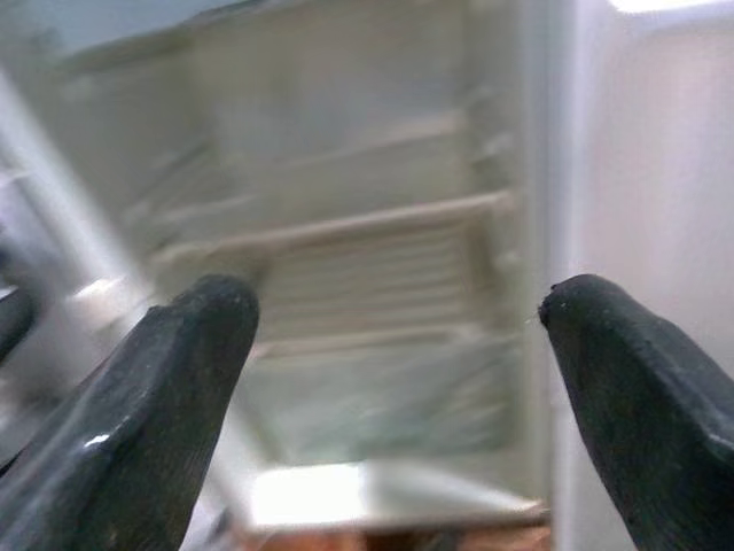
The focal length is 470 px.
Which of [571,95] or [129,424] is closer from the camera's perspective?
[129,424]

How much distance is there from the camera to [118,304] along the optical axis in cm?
44.1

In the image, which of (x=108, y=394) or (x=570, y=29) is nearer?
(x=108, y=394)

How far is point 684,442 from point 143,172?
0.53 metres

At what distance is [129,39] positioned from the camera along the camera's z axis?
412 millimetres

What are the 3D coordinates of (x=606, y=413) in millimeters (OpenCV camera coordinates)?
(40, 24, 78)

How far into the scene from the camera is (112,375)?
0.06 metres

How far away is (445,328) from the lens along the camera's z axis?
0.53 metres

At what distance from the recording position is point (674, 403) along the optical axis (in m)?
0.06

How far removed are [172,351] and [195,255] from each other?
1.636 feet

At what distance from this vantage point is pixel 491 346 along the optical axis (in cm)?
52.5

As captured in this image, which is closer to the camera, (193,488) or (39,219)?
(193,488)

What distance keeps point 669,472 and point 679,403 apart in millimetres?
10

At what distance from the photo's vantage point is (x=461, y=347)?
53.1 cm

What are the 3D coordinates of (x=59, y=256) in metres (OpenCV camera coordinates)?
(-0.265, -0.013, 0.401)

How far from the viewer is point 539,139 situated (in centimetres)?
32.8

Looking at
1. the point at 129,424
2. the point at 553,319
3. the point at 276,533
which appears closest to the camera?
the point at 129,424

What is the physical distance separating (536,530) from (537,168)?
491 mm

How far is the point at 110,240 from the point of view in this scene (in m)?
0.44

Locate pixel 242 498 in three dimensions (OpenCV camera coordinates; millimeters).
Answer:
(-169, 310, 636)

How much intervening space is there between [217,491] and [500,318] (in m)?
0.41

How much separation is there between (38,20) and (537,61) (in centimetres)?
38.5

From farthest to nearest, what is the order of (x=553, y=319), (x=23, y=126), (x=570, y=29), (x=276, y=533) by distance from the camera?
(x=276, y=533), (x=23, y=126), (x=570, y=29), (x=553, y=319)
